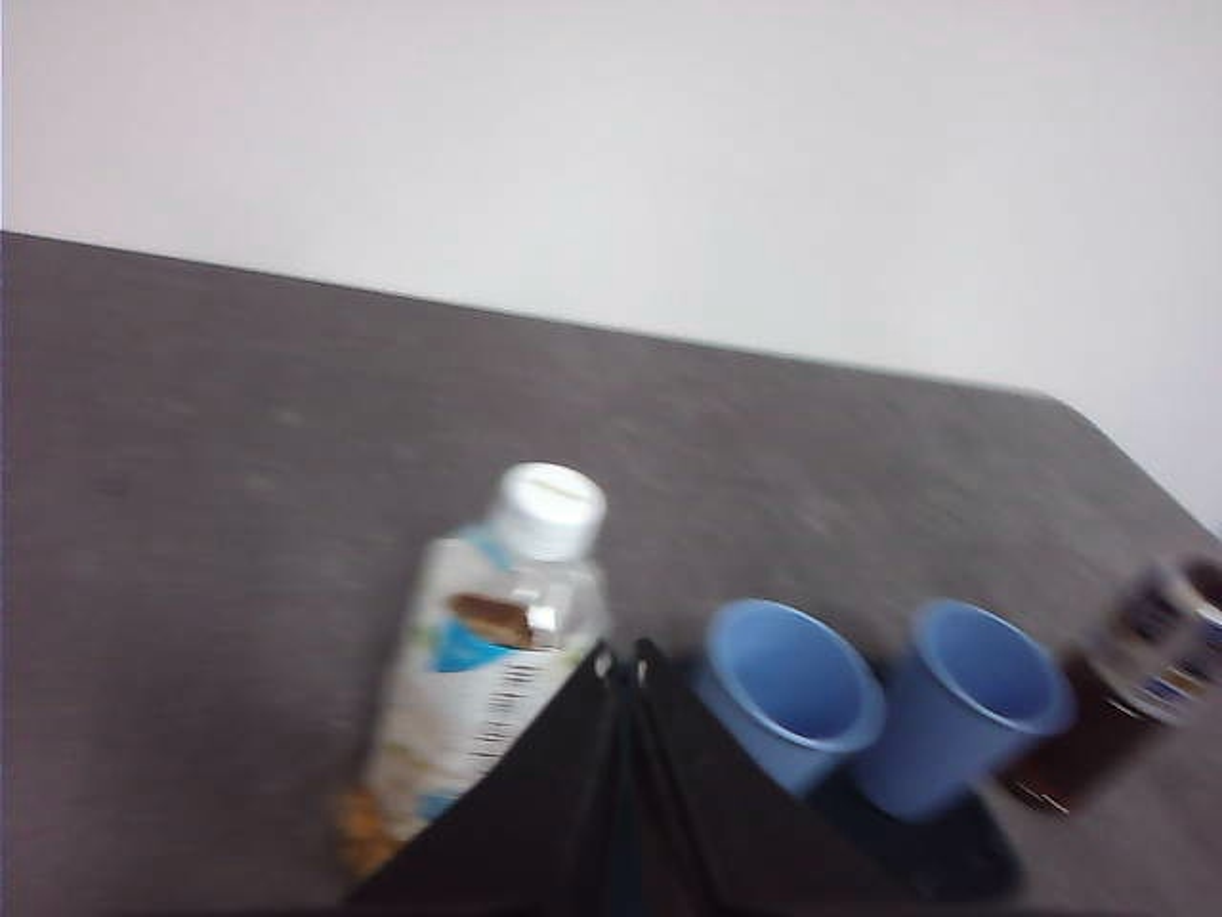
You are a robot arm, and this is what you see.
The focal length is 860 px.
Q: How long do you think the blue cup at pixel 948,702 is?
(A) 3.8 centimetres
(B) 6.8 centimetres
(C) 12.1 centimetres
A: C
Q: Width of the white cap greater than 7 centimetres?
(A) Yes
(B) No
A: B
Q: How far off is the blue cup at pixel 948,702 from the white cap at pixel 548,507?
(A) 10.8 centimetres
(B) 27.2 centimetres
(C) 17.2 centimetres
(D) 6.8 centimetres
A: B
